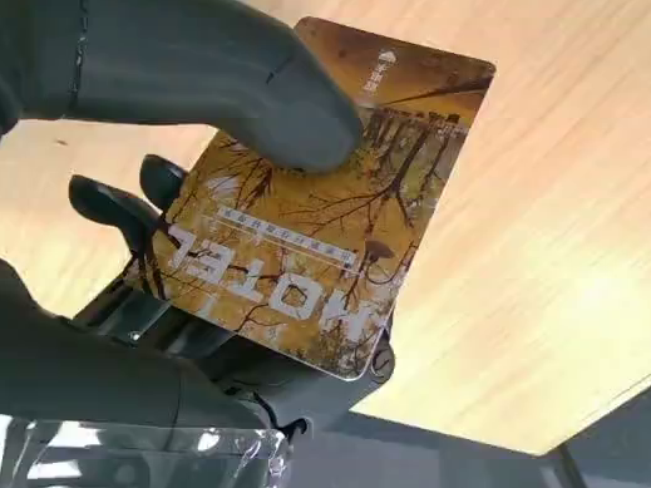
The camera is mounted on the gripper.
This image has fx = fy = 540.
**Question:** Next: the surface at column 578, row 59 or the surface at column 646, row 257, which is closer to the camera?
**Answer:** the surface at column 578, row 59

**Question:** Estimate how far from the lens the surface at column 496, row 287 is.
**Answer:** 318mm

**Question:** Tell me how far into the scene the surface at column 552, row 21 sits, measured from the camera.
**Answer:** 210mm

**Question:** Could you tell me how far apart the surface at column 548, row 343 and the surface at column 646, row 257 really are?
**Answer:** 87mm

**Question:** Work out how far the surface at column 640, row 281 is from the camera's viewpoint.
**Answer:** 331mm

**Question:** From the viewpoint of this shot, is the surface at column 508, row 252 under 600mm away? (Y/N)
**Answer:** Y

